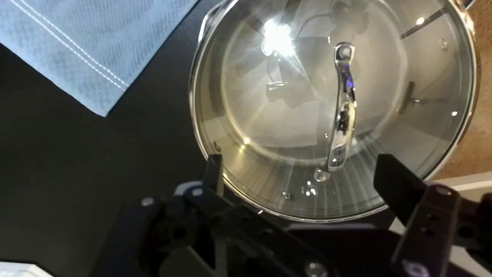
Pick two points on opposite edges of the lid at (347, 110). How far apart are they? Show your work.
Real span ≈ 24.2 cm
Opposite edges: (191, 110), (470, 110)
Apparent span = 470 - 191 = 279 px
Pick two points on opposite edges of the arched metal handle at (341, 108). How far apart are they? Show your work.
Real span ≈ 9.6 cm
Opposite edges: (336, 170), (348, 43)
Apparent span = sqrt((348 - 336)^2 + (170 - 43)^2) = 128 px
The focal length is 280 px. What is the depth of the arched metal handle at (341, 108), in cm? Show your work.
Depth = focal length * real span / apparent span = 280 * 9.6 / 128 = 21.0 cm
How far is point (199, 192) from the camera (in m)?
0.115
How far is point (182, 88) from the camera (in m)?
0.371
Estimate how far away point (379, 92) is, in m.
0.351
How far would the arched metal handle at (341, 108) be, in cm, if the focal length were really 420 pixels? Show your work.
Depth = focal length * real span / apparent span = 420 * 9.6 / 128 = 31.5 cm
